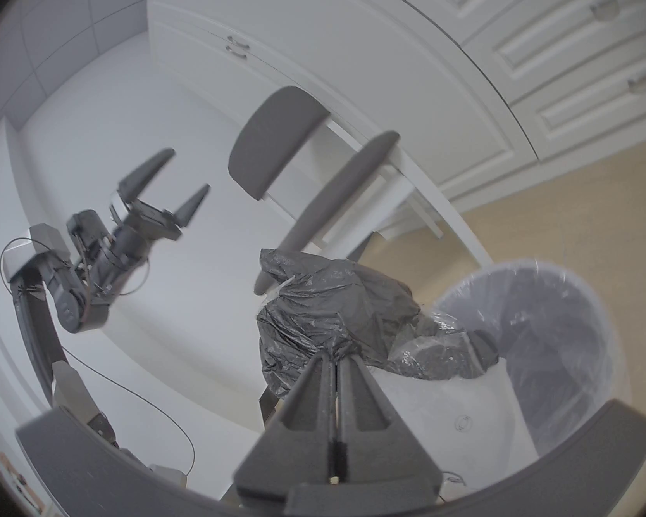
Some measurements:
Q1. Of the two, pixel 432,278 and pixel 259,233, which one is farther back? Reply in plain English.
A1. The more distant is pixel 259,233.

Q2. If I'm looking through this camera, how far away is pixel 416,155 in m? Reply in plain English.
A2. It's 0.568 m away.

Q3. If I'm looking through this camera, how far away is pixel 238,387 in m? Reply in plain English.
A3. Depth: 0.864 m.

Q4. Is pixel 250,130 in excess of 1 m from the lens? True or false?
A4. false

